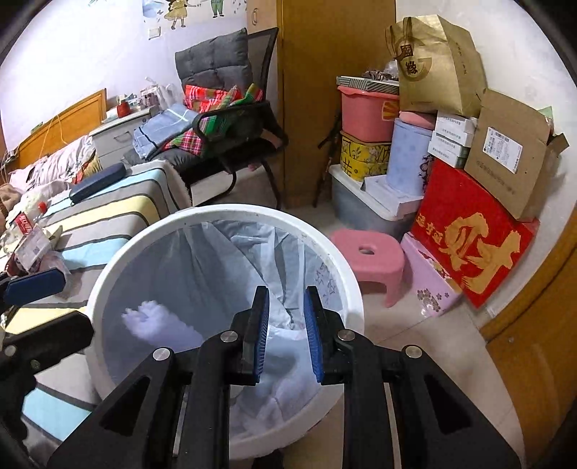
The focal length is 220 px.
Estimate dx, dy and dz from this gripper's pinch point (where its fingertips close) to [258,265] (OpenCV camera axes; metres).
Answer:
(-0.032, -0.003, 0.147)

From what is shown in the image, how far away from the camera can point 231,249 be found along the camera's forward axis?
0.879ft

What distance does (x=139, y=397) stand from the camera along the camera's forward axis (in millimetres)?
45

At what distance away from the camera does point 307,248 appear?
217 millimetres

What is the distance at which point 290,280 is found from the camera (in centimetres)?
26.1

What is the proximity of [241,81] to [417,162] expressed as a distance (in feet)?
2.092

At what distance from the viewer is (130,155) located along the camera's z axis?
2.155ft

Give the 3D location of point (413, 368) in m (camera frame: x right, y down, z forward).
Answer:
(0.044, 0.044, 0.056)

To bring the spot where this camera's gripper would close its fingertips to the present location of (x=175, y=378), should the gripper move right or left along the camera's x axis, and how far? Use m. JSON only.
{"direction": "left", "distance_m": 0.038}

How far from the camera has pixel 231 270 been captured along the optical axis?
28.0 centimetres

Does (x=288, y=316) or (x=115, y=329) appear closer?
(x=115, y=329)

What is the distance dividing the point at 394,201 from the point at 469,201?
0.874 feet

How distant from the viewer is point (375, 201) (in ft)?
2.463

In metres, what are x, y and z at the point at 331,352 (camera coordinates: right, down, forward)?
(0.018, 0.042, 0.073)

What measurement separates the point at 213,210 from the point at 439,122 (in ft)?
2.128

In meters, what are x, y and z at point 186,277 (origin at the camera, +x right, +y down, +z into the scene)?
(-0.117, 0.047, 0.250)

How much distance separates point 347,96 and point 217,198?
0.836m

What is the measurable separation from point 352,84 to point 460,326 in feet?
3.242

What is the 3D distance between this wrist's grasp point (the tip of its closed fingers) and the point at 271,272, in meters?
0.141

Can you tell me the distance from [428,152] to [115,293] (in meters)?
0.795

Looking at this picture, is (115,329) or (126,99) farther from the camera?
(126,99)

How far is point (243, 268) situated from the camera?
282mm

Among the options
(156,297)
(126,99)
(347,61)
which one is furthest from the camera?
(126,99)

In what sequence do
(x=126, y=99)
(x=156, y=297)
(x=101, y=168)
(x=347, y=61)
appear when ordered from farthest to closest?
(x=126, y=99) > (x=101, y=168) > (x=347, y=61) > (x=156, y=297)

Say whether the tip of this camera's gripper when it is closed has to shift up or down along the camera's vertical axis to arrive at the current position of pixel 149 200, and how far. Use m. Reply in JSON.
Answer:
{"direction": "up", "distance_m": 0.097}

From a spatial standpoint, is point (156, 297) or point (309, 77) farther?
point (309, 77)

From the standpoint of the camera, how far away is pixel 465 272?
1.663 ft
